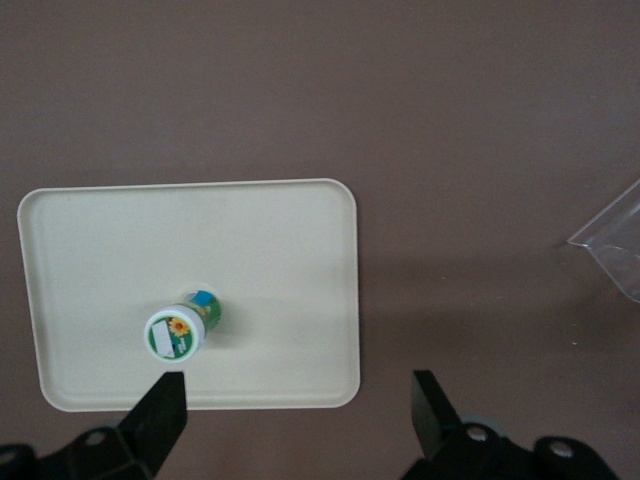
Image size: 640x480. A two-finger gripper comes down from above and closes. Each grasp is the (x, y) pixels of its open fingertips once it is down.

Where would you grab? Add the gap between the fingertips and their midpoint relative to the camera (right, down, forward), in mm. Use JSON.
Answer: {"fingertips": [[158, 298], [210, 351]], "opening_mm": 75, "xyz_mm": [-141, 85, 388]}

